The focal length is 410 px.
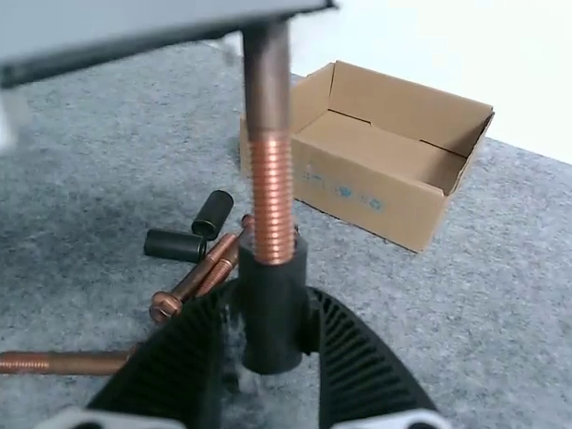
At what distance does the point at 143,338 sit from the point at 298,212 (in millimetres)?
136

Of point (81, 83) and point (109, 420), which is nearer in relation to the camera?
point (109, 420)

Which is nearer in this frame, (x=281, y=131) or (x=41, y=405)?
(x=281, y=131)

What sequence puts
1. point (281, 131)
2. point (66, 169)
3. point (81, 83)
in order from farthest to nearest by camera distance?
point (81, 83) → point (66, 169) → point (281, 131)

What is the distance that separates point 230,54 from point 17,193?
31.4cm

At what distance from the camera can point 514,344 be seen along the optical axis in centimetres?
23.2

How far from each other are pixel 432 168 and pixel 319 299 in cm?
27.7

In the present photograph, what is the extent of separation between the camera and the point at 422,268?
0.272 meters

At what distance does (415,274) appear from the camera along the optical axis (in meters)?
0.268

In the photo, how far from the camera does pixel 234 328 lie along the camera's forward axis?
0.356ft

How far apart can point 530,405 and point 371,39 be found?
0.360m

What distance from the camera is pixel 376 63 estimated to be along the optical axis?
1.448 ft

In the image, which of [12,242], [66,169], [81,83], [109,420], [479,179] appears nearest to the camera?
[109,420]

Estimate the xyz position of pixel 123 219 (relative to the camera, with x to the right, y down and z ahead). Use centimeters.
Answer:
(-10.9, 0.3, 28.3)

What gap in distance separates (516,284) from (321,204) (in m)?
0.139

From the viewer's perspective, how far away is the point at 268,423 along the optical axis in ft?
0.620

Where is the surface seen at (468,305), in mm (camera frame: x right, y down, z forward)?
(111, 56, 252)

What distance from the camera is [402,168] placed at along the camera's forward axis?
0.359m

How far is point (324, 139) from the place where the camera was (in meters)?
0.385

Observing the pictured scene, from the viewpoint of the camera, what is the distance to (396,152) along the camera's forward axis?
37.7 centimetres

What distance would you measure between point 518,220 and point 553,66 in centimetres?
15.2

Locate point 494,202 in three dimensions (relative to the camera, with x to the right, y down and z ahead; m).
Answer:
(0.169, -0.010, 0.334)

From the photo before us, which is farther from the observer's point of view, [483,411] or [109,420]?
[483,411]
